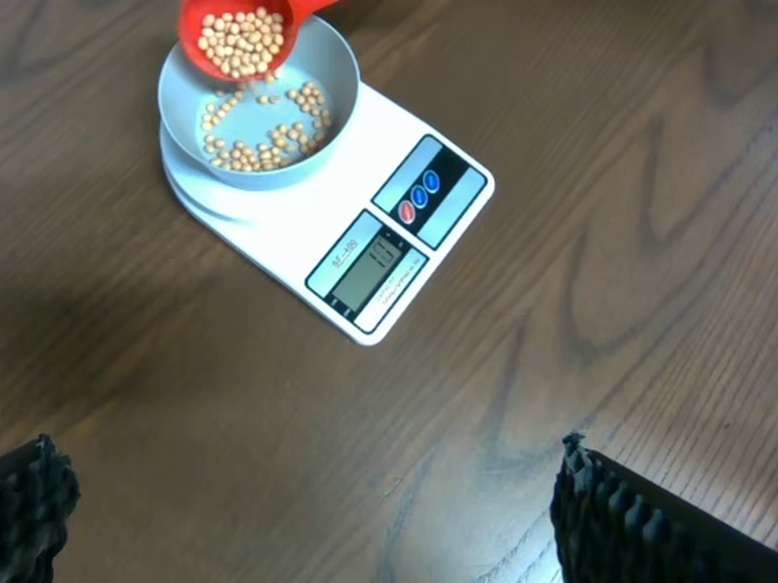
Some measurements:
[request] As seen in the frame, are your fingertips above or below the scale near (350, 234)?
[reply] below
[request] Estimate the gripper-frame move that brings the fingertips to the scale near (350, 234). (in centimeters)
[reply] right 2.3 centimeters, down 4.7 centimeters, forward 25.8 centimeters
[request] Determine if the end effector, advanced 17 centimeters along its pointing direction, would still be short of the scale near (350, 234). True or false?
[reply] true
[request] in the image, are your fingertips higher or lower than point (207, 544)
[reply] higher
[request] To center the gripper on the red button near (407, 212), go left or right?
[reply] right
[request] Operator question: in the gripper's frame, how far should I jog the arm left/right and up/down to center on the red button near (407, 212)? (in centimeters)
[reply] right 6.2 centimeters, down 3.6 centimeters
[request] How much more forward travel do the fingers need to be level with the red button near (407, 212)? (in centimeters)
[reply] 27.1 centimeters
